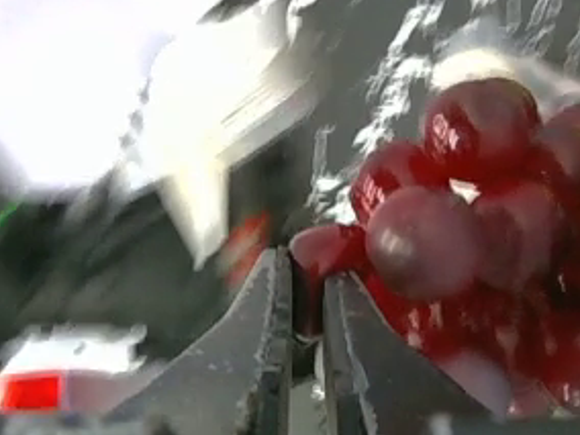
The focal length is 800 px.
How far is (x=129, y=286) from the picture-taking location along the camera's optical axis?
0.28 meters

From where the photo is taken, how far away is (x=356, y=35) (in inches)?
24.74

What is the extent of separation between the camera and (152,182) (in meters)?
0.28

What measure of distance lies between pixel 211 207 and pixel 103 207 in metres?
0.05

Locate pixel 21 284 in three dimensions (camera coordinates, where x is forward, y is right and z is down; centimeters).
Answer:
(26.1, -8.6, 2.1)

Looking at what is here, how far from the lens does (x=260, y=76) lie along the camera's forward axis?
0.24 metres

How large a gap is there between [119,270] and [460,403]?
210 millimetres

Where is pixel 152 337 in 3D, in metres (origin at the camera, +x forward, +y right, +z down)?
(0.295, -0.050, 0.043)

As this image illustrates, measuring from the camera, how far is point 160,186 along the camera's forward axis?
0.28 m

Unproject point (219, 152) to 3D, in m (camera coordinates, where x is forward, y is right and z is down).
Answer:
(0.258, -0.023, -0.021)

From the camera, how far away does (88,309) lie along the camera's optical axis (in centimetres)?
28.4

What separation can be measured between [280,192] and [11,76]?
22.47 inches

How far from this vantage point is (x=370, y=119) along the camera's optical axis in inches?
24.25

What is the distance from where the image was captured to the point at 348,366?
0.10m

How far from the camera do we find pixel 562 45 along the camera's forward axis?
0.49 metres
